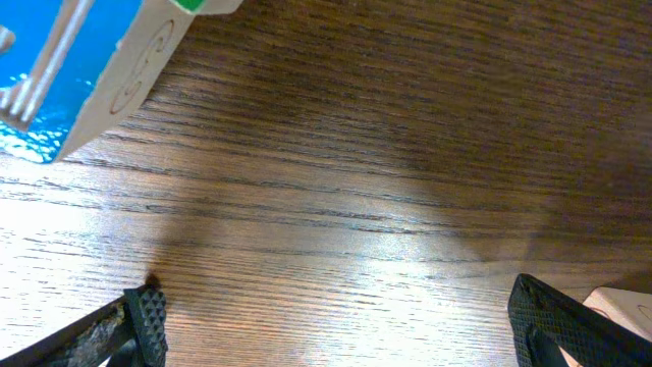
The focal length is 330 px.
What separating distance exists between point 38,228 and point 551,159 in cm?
13.6

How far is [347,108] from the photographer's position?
77mm

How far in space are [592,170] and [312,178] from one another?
0.258ft

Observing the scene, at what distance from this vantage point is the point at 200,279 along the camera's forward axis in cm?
9.6

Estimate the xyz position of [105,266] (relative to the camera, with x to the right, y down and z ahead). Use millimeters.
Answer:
(-61, 23, 91)

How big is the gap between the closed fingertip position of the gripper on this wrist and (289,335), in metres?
0.026

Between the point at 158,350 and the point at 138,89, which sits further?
the point at 158,350

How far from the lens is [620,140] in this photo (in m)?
0.088

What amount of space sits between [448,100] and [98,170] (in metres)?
0.085

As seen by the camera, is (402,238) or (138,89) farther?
(402,238)

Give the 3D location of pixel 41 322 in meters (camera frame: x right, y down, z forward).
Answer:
(-0.085, 0.041, 0.098)

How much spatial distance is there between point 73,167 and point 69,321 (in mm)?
53

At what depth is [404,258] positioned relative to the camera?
100 millimetres

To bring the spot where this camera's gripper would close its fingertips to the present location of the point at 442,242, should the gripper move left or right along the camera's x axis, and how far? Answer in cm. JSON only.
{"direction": "right", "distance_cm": 3.5}

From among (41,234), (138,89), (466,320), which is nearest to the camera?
(138,89)

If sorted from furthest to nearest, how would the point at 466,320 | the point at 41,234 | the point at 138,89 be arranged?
the point at 466,320 → the point at 41,234 → the point at 138,89

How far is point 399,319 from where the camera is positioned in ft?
0.367

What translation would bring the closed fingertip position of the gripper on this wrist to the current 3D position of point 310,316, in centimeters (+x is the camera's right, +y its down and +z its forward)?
(-0.4, 0.9, 1.2)

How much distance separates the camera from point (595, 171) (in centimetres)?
9.2

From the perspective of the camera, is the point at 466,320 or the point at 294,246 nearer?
the point at 294,246

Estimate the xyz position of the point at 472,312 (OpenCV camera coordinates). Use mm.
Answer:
(50, 44, 114)

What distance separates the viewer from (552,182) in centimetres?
9.2

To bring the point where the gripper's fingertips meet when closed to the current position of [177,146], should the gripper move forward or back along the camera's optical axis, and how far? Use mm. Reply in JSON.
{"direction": "back", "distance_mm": 18}

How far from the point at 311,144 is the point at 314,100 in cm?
1.1

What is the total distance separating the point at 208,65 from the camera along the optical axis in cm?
7.0

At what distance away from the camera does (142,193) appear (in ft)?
0.269
